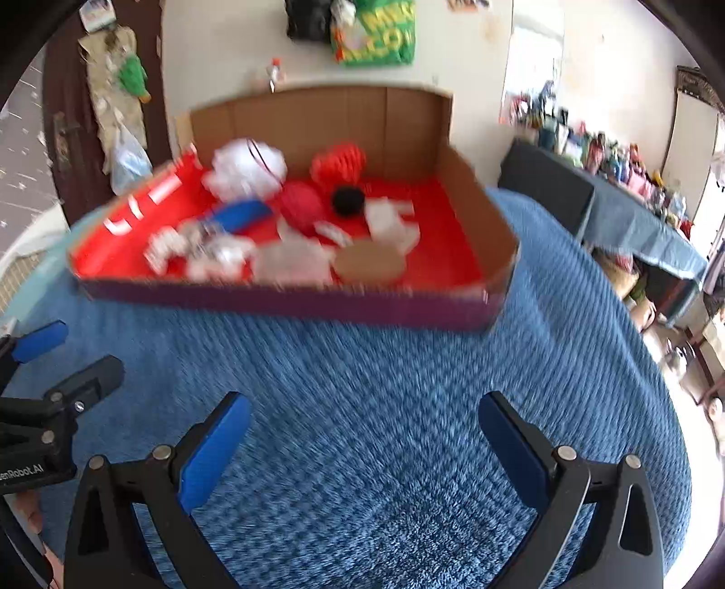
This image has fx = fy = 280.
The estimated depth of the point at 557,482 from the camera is 5.1 cm.
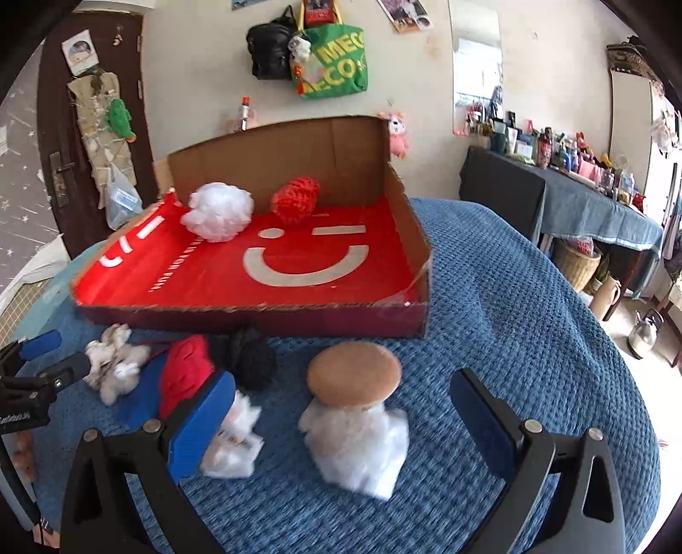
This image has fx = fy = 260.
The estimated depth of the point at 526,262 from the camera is 25.1 cm.
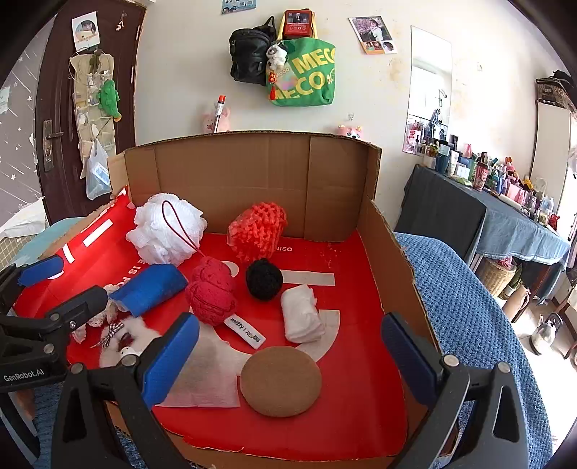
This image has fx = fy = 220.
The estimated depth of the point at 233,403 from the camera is 11.6 cm.
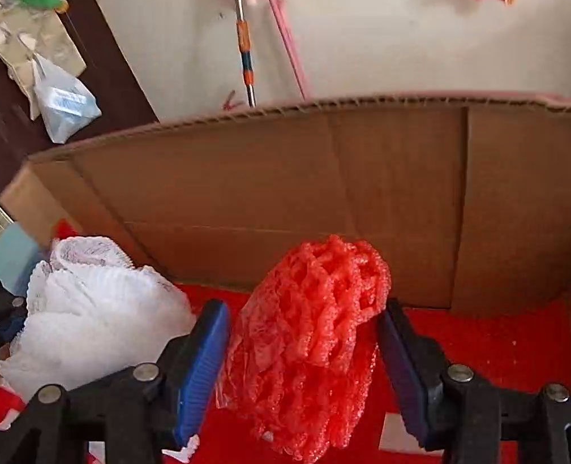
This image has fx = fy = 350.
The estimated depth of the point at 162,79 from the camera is 132.2 cm.
